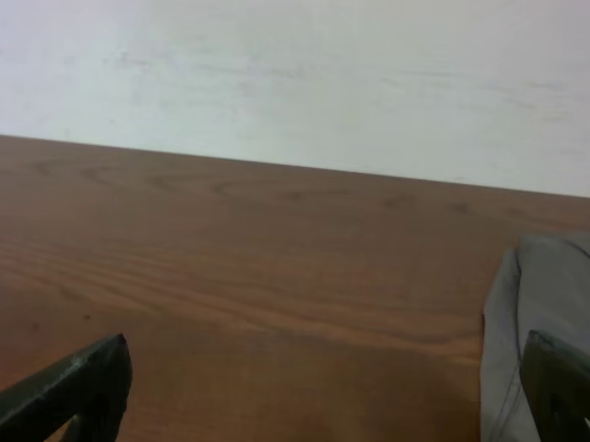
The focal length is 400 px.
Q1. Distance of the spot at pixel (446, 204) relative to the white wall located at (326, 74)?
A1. I'd say 9.6 in.

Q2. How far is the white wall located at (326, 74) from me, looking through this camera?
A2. Depth: 21.8 in.

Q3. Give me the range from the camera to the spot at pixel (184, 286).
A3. The depth is 14.9 in.

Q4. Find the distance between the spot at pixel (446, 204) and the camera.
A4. About 20.5 in from the camera.

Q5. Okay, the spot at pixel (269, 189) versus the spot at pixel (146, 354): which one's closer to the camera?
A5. The spot at pixel (146, 354), by the look of it.

